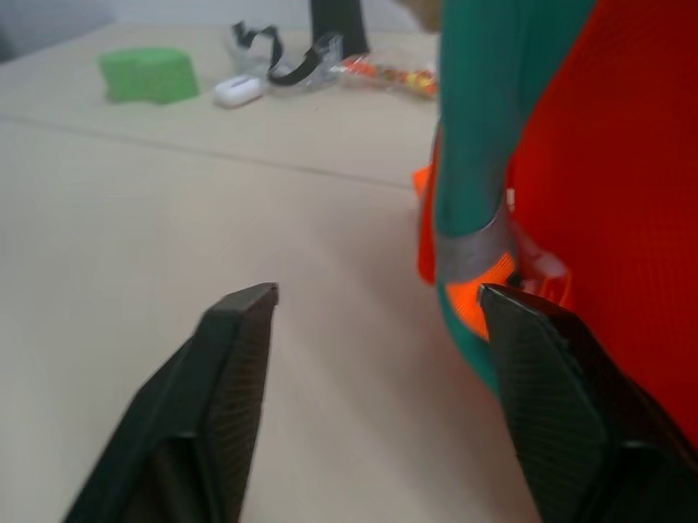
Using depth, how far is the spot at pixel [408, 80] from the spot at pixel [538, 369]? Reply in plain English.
Looks like 39.2 centimeters.

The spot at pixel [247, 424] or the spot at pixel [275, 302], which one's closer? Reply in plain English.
It's the spot at pixel [247, 424].

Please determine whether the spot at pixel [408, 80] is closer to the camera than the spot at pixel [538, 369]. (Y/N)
N

